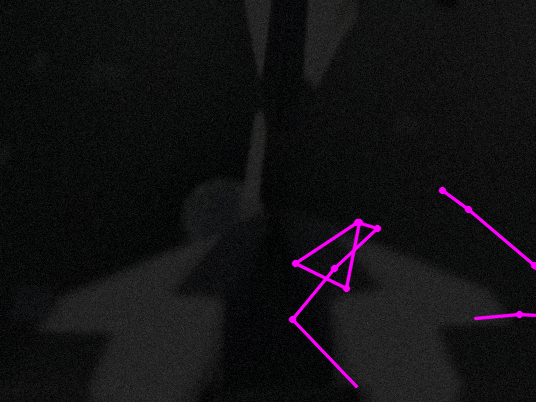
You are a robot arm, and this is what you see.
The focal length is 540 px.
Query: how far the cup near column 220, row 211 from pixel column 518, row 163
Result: 0.222 m
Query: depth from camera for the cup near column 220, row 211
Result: 0.306 m
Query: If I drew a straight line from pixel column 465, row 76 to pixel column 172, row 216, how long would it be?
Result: 0.257 m
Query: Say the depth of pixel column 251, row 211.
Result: 0.307 m
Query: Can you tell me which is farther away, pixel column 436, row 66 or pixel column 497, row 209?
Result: pixel column 436, row 66
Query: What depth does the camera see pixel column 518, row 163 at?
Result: 0.385 m
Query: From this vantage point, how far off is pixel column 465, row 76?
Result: 0.422 m
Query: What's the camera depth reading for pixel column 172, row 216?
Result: 0.320 m
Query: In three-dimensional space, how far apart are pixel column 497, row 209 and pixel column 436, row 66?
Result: 0.130 m
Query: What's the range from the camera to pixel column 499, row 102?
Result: 0.413 m
